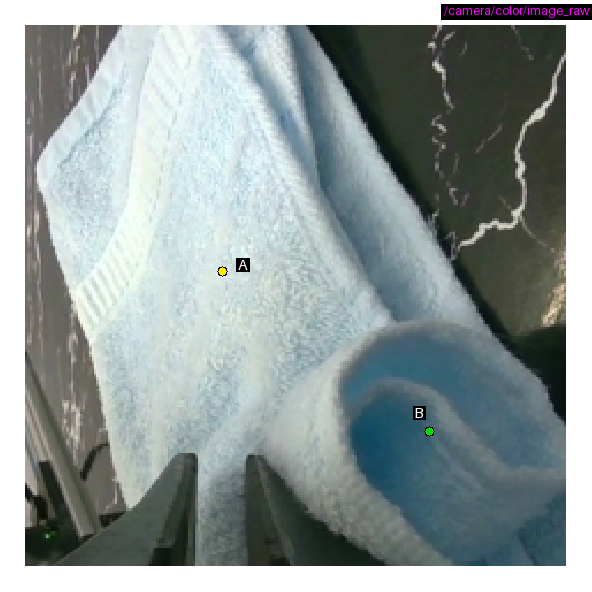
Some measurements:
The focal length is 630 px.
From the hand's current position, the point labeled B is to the right.
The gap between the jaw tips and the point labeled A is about 5.3 cm.
